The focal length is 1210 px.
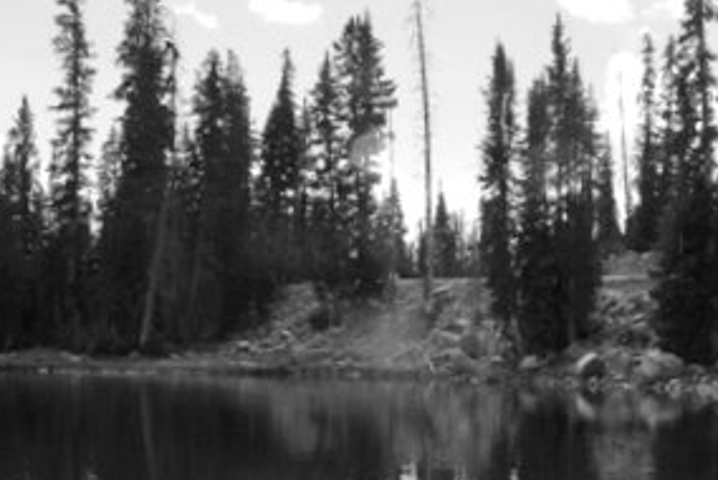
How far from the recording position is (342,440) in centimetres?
2760

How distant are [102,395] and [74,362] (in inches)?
860

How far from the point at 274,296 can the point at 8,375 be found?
17.6m

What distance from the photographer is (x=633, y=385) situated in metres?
44.3

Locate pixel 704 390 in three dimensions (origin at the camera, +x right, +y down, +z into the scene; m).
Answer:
(11.65, 5.07, 40.24)

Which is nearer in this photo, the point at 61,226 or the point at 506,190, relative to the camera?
the point at 506,190

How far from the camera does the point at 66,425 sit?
31.4 metres

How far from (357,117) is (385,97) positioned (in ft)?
8.64

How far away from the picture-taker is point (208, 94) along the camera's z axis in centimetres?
7528

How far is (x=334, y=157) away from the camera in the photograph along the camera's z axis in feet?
255

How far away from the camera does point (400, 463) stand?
76.7ft

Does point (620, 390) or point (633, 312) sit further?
point (633, 312)

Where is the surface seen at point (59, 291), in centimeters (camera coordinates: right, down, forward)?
(-1725, 303, 7005)

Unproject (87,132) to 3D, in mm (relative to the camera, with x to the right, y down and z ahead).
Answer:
(-15305, -6003, 69151)

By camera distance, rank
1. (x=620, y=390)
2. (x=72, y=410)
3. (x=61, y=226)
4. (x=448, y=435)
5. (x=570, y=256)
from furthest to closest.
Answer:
(x=61, y=226) > (x=570, y=256) > (x=620, y=390) > (x=72, y=410) > (x=448, y=435)

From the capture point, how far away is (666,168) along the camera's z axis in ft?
205

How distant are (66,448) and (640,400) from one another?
1988cm

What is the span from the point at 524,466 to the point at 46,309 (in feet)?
172

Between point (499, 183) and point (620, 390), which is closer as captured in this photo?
point (620, 390)

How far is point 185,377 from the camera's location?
54.4 meters

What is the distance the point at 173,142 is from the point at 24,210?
51.3ft

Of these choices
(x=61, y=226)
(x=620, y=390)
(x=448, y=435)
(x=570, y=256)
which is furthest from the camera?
(x=61, y=226)

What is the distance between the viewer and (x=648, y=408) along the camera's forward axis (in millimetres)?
35462
